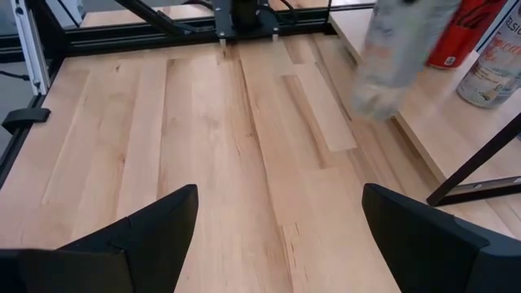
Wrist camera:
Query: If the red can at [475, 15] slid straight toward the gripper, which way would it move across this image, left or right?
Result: left
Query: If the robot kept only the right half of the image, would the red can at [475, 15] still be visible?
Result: yes
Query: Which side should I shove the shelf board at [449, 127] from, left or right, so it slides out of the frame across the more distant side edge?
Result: right
